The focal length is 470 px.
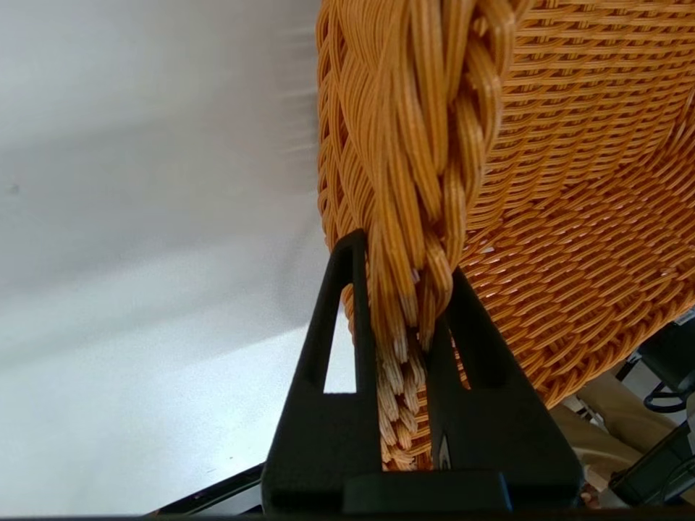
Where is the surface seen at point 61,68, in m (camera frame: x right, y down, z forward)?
(-0.081, -0.054, 0.134)

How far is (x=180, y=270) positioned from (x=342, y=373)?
0.147 meters

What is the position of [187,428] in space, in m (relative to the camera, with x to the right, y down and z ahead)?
(-0.093, 0.098, 0.272)

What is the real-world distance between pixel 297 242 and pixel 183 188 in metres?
0.059

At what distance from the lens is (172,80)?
14.9cm

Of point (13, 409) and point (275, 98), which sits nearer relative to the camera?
point (275, 98)

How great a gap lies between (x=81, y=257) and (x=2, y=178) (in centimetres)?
3.8

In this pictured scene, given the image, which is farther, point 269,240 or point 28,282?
point 269,240

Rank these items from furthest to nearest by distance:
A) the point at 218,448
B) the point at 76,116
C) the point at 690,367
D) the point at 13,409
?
the point at 690,367
the point at 218,448
the point at 13,409
the point at 76,116

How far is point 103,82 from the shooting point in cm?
14.1

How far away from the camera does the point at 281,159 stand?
7.25 inches

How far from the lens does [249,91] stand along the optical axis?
0.528ft

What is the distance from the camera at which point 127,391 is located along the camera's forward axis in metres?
0.230

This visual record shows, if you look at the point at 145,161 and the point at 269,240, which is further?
the point at 269,240

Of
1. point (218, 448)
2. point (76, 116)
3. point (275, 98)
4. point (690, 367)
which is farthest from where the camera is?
point (690, 367)

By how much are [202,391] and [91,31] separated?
0.183m

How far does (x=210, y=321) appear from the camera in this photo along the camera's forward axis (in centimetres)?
22.4

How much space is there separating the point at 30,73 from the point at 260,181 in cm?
8.0

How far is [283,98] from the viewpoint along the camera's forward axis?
0.168 metres

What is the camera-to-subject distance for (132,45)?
0.452 ft

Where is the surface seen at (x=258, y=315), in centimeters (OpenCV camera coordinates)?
(-4.4, 2.8, 23.6)

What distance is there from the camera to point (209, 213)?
7.30 inches
